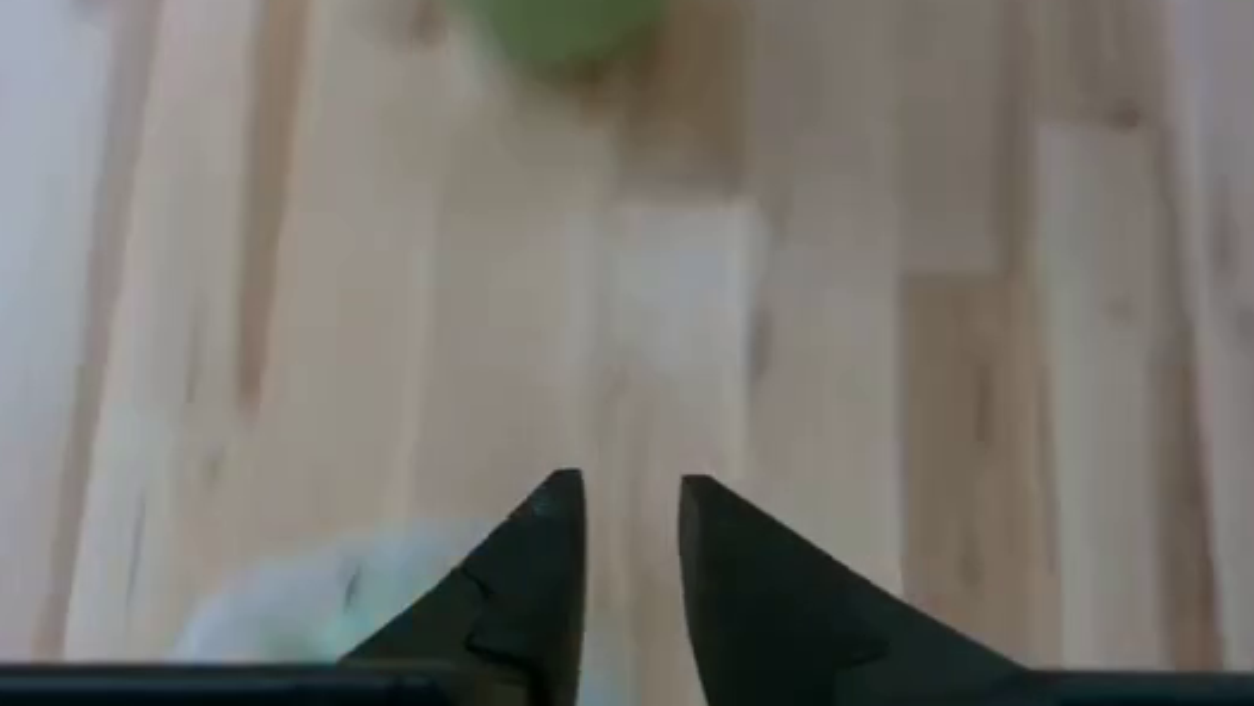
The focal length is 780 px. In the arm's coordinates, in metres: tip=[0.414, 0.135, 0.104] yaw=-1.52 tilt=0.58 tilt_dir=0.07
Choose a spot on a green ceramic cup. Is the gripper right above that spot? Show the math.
Green ceramic cup: at (556, 1)
Spot straight below the gripper: (615, 542)
Gap right in the image ≈ -0.015 m
Gap up in the image ≈ 0.139 m
Image right, in the arm's axes = (cos(yaw), sin(yaw)) = (cos(-1.52), sin(-1.52)) = (0.051, -0.999)
Image up, in the arm's axes = (-sin(yaw), cos(yaw)) = (0.999, 0.051)
Move = gap right × image right + gap up × image up = -0.015 × (0.051, -0.999) + 0.139 × (0.999, 0.051) = (0.138, 0.022) m
Target = tip + move = (0.414, 0.135) + (0.138, 0.022) = (0.552, 0.157) m
Distance to move = √(0.138² + 0.022²) = 0.140 m
Lined up (within 0.02 m)? 0.140 ≥ 0.02, so no
